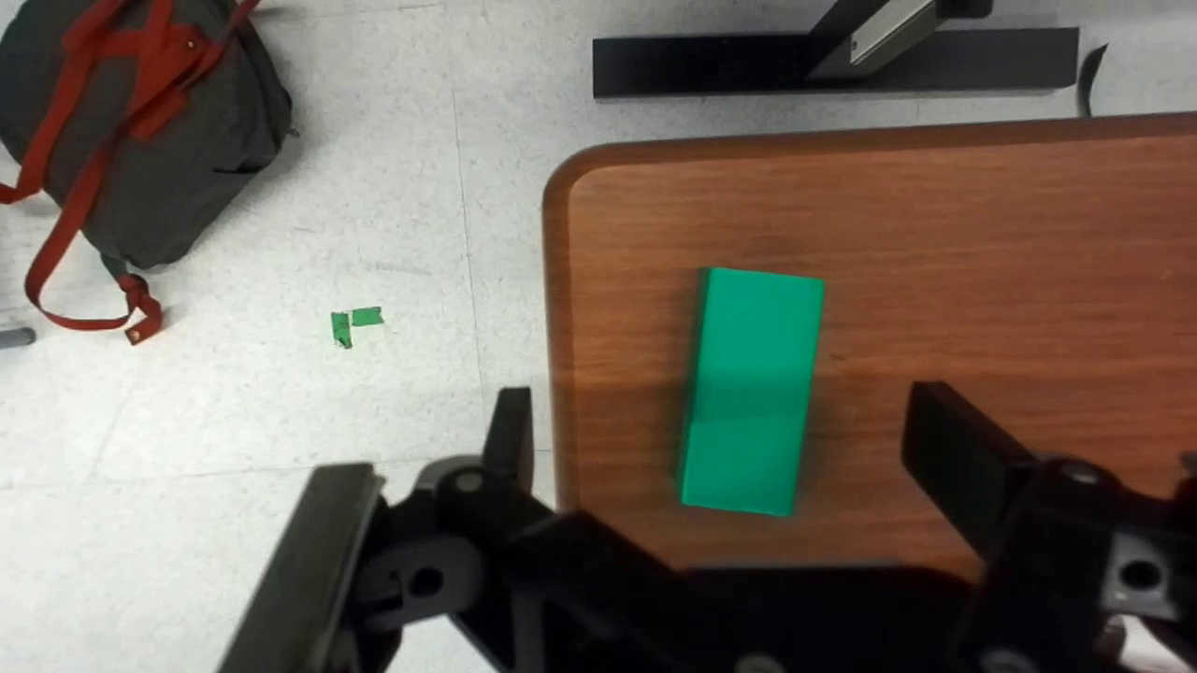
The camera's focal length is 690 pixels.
> Does the block at (753,393) stretch wider than 0.012 meters?
yes
> If I'm looking through this camera, how far away is the block at (753,393)? Give it in m.
0.167 meters
> how long is the block at (753,393) actually, not in the image
Give it in m.
0.060 meters
